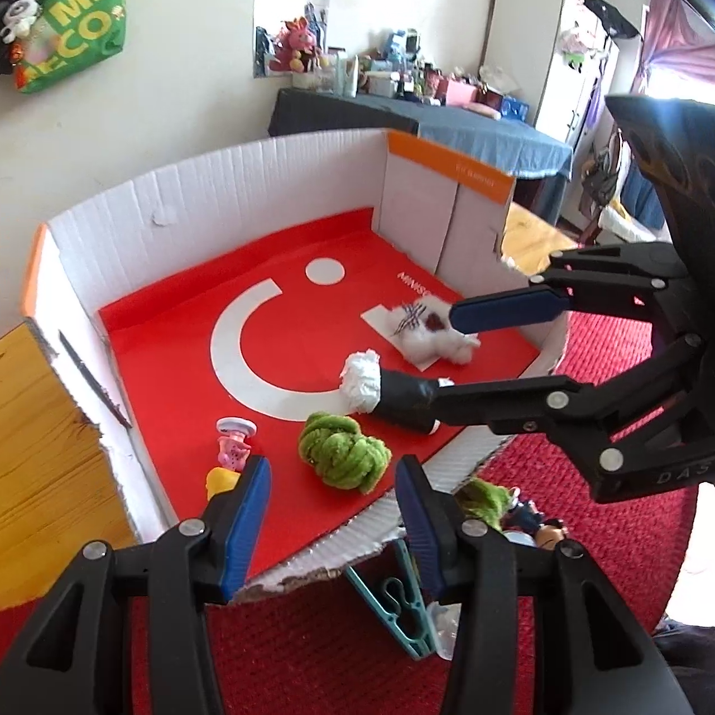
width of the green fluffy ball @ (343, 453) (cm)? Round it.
about 4cm
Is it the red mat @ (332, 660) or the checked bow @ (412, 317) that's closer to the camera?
the red mat
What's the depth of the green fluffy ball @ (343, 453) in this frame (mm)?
about 148mm
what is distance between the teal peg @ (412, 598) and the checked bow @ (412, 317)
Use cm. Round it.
about 17cm
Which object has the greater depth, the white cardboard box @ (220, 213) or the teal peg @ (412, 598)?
the white cardboard box
